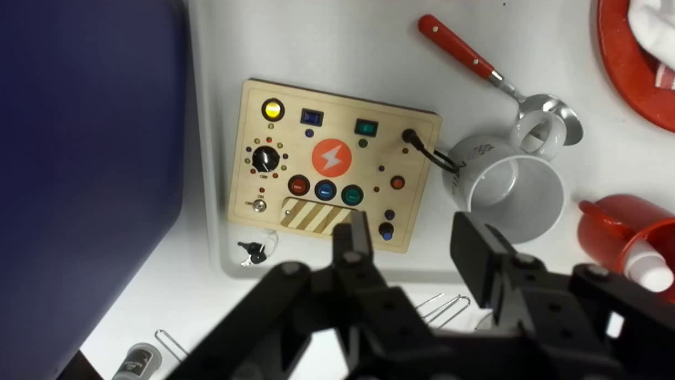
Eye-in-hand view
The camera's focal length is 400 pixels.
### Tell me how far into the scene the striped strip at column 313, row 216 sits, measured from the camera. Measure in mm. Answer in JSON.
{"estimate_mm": 418}

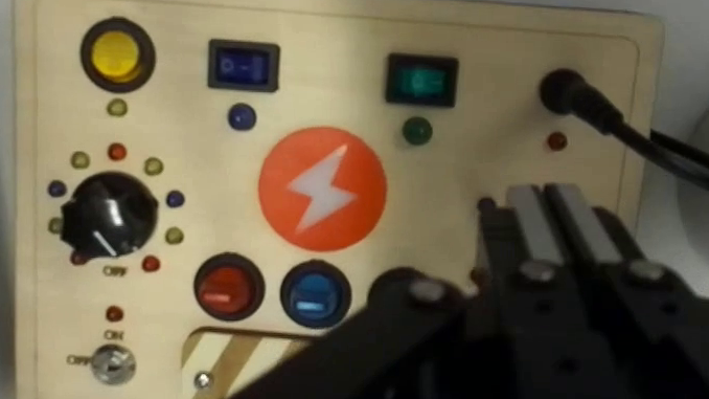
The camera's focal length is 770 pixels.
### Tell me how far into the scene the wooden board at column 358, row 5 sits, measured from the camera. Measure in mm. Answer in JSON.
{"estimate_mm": 223}

